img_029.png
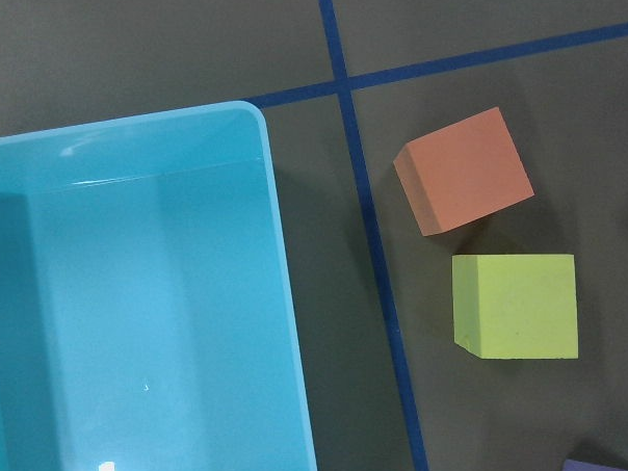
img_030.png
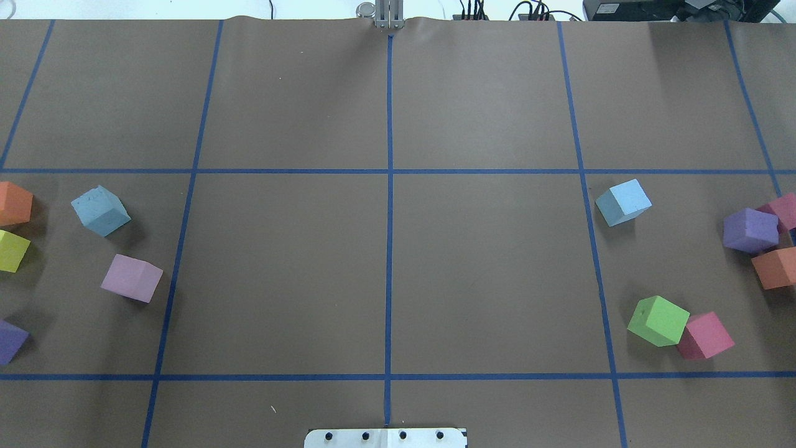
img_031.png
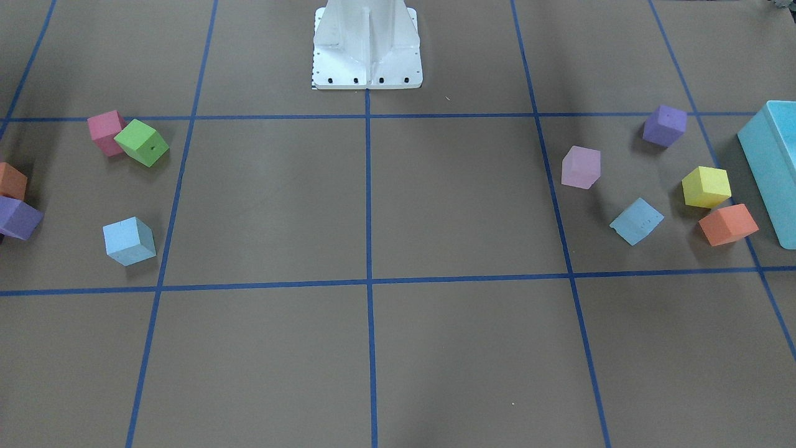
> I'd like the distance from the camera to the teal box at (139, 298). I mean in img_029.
0.355 m
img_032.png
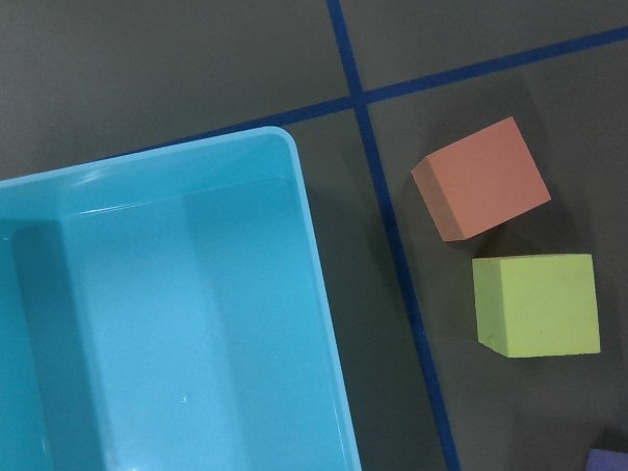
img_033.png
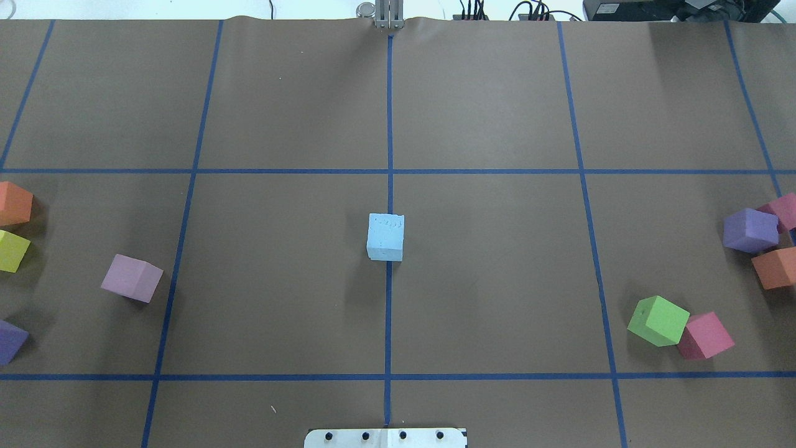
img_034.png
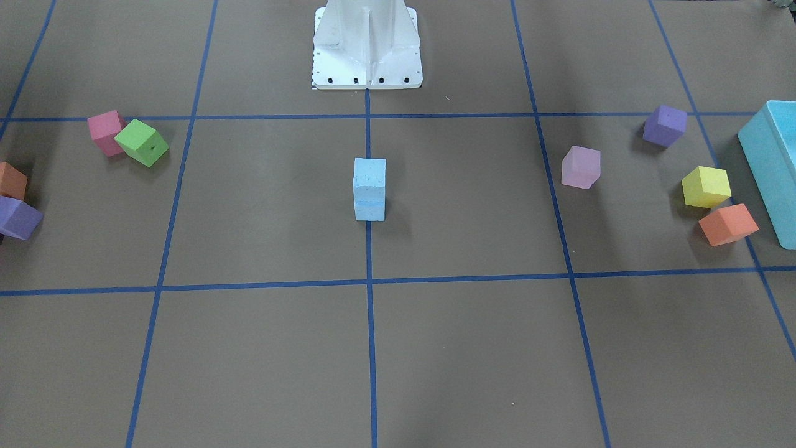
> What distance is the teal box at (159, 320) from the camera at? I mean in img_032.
0.369 m
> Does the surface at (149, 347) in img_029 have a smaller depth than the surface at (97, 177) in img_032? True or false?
false
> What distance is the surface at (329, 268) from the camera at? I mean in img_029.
0.357 m
